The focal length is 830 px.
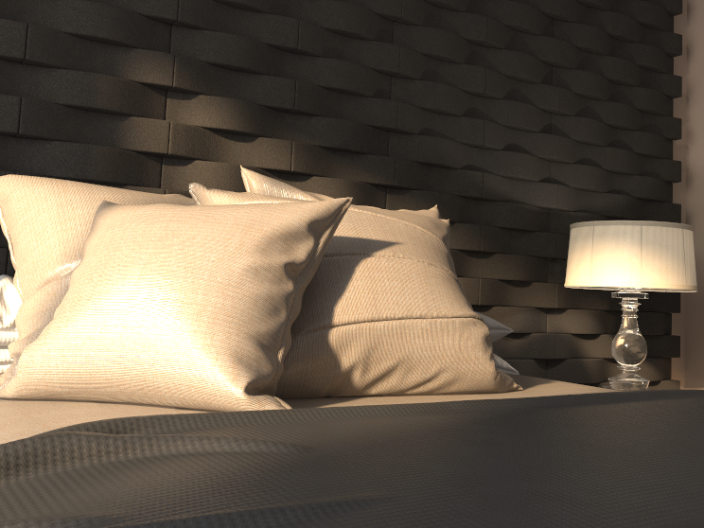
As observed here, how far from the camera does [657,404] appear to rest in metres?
1.45

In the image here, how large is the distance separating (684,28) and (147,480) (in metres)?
3.82

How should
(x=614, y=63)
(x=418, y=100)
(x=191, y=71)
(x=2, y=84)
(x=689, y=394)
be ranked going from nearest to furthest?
(x=689, y=394), (x=2, y=84), (x=191, y=71), (x=418, y=100), (x=614, y=63)

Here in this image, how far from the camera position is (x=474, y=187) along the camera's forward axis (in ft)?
10.0

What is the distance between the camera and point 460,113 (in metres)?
3.04

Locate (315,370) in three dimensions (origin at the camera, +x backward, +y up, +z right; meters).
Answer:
(-1.51, -0.19, -0.06)

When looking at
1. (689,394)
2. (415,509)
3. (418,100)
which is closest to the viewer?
(415,509)

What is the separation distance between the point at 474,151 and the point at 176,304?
6.50ft

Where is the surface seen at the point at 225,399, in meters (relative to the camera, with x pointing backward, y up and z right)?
(-1.28, -0.20, -0.19)

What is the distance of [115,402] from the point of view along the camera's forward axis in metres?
1.41

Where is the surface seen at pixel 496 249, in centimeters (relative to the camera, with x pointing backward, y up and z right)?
(-312, 6, 55)

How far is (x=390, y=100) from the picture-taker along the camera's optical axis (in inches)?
112

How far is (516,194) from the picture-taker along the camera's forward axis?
3212 mm

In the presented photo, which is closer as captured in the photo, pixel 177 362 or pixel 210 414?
pixel 210 414

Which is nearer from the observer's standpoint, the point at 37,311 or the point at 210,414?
the point at 210,414

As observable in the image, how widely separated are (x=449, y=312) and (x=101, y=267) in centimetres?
65

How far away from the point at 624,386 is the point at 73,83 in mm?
2022

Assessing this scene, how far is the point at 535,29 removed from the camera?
127 inches

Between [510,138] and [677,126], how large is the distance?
103 cm

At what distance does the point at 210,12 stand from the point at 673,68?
230 centimetres

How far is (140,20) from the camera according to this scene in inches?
95.1

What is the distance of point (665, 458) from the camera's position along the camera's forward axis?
0.97 m

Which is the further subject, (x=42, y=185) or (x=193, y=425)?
(x=42, y=185)
